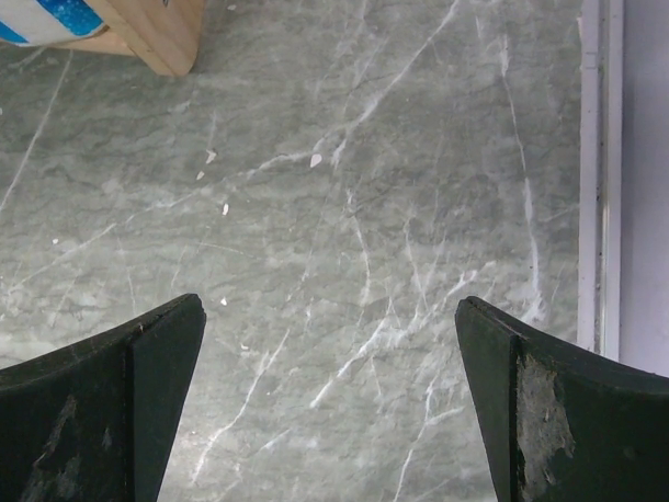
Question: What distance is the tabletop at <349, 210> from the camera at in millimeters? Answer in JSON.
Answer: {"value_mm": 315}

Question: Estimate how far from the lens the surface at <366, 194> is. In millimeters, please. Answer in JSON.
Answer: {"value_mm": 315}

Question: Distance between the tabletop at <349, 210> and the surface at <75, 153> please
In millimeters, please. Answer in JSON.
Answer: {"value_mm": 210}

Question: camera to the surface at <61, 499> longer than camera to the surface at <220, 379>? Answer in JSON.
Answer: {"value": false}

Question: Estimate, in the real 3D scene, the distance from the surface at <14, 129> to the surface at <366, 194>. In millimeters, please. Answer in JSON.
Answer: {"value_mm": 269}

